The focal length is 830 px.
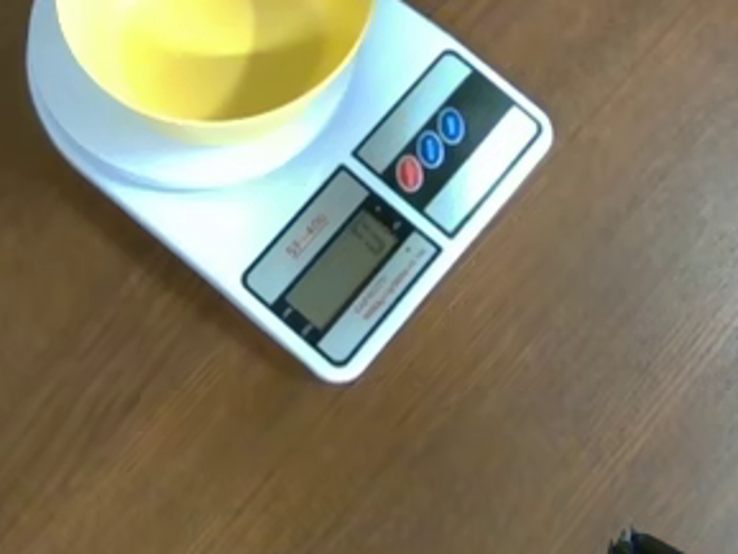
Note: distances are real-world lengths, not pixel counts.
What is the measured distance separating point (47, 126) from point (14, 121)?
0.110 ft

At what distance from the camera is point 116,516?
32.7 cm

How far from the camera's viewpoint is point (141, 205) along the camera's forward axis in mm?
340

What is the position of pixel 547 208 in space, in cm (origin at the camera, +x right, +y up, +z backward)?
(7.7, 3.1, -38.7)

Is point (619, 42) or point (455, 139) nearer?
point (455, 139)

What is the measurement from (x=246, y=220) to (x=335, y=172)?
0.144 feet

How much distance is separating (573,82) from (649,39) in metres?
0.044

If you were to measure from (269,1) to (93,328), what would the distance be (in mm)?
159

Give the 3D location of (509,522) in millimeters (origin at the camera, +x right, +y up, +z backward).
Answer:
(55, -99, -348)

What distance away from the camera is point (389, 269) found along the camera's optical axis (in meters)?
0.353

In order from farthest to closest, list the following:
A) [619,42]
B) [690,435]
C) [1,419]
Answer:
[619,42]
[690,435]
[1,419]

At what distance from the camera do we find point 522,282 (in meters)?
0.377

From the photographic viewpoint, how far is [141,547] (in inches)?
12.81

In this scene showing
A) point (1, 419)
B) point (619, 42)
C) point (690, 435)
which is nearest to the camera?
point (1, 419)

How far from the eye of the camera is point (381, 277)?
35.1 centimetres

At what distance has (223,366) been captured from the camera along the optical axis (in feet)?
1.146

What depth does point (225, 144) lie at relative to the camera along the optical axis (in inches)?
12.63

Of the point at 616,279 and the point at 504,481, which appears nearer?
the point at 504,481

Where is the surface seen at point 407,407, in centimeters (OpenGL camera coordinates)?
(1.4, -5.4, -35.5)

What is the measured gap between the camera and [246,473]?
33.9cm

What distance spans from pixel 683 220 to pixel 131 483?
266 mm

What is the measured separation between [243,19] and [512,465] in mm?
217

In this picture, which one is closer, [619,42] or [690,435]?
[690,435]
